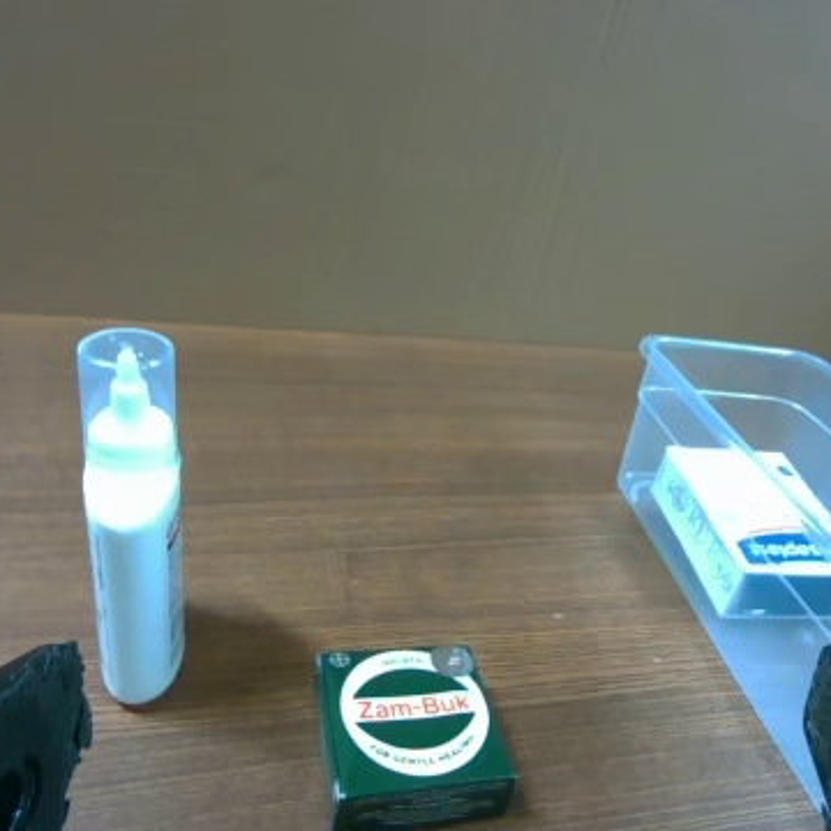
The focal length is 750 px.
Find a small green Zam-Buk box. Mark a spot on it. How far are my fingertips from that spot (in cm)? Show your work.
Where the fingertips would meet: at (445, 683), depth ~ 9.5 cm
Small green Zam-Buk box: at (421, 772), depth ~ 25.6 cm
Forward = object depth - fingertip depth = 25.6 - 9.5 = 16.1 cm
Right of the fingertips ~ -1.0 cm
Down from the fingertips ~ 8.8 cm
Total distance = sqrt(forward**2 + right**2 + down**2) = sqrt(16.1**2 + (-1.0)**2 + 8.8**2) = 18.4 cm
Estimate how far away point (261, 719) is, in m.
0.293
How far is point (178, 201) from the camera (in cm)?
53.6
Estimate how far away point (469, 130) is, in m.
0.560
